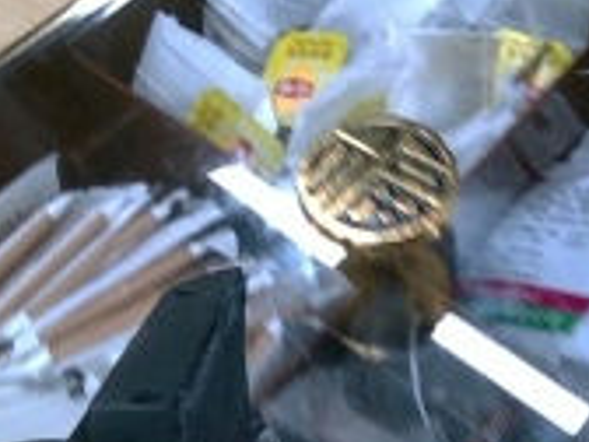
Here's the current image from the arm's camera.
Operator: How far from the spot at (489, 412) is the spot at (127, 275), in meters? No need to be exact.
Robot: Approx. 0.10 m
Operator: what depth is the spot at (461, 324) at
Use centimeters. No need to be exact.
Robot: Approx. 17 cm
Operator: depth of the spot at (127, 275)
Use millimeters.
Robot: Approx. 204 mm
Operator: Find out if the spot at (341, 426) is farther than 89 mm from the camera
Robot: Yes
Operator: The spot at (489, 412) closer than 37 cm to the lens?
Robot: Yes
